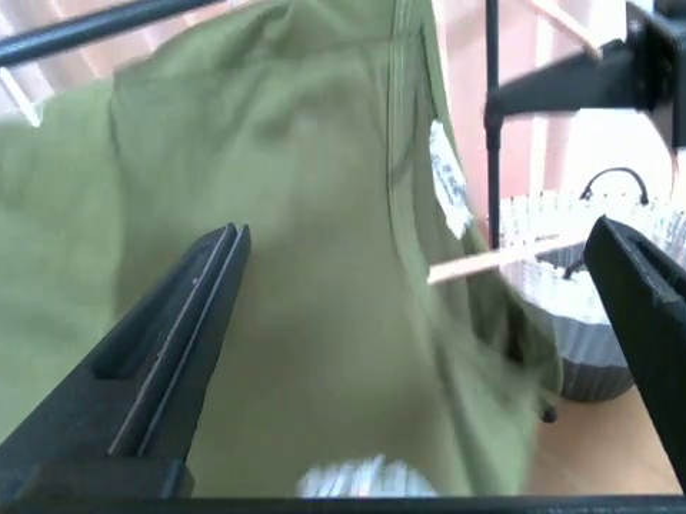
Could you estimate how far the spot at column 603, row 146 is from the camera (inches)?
56 in
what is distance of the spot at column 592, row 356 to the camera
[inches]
43 in
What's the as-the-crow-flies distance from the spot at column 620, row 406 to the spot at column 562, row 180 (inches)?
28 in
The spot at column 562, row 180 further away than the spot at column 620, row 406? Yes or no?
yes
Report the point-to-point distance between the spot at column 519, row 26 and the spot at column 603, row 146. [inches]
22 in
